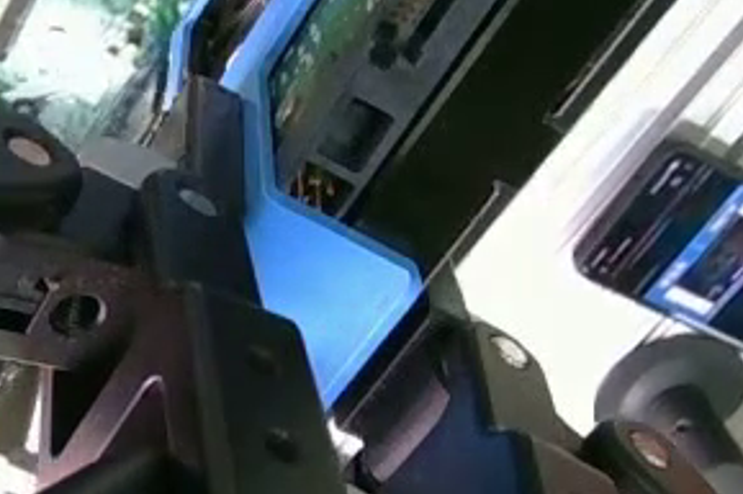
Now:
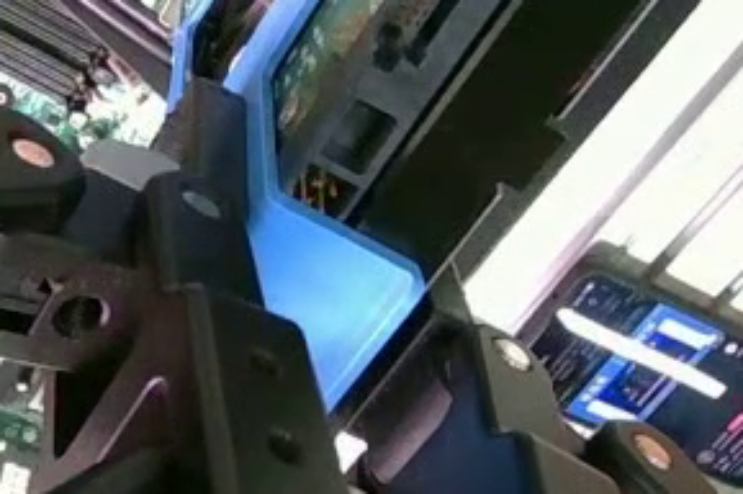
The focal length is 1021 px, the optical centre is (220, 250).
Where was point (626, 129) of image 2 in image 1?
[713, 4]
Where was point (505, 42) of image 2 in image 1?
moved
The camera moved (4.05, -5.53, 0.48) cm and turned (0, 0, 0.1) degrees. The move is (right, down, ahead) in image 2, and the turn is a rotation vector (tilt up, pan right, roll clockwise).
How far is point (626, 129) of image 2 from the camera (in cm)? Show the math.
Match in image 1: (713, 4)
Lens distortion: small
Without the rotation = (713, 4) rotated by (0, 0, -0.1) degrees = (713, 3)
Disparity in y = 3 − 129 = -126 px
Pixels from centre = 3 − 250 = -247 px
Depth = (focal length × move down − pixels from centre × move ahead) ÷ disparity = (1021 × (-5.53) − (-247) × 0.48) ÷ (-126) = (-5646.13 − (-118.56)) ÷ (-126) = -5527.57 ÷ (-126) = 43.9 cm
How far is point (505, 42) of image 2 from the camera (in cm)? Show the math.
Match in image 1: it moved, so can't triangulate
Depth by eye ≈ 12.8 cm
